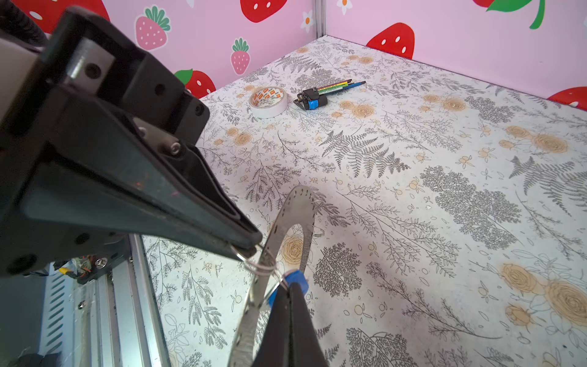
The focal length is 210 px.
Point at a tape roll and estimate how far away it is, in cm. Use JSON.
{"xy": [267, 101], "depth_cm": 49.5}
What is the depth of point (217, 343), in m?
0.232
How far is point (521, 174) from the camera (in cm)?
29.8
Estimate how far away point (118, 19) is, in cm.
45.6
